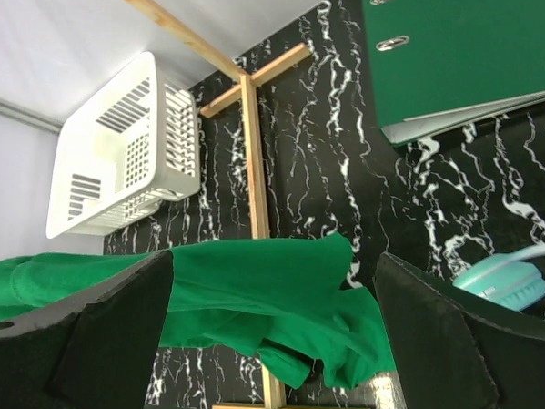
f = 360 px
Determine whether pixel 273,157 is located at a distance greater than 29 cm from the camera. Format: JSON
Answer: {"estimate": true}
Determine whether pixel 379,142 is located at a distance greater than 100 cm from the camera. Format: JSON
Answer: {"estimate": false}
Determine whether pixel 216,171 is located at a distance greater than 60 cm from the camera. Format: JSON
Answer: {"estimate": true}
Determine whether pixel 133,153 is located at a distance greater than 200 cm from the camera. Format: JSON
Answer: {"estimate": false}
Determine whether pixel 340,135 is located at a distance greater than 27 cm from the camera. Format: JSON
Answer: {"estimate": true}
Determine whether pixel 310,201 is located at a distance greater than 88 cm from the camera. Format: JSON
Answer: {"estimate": false}
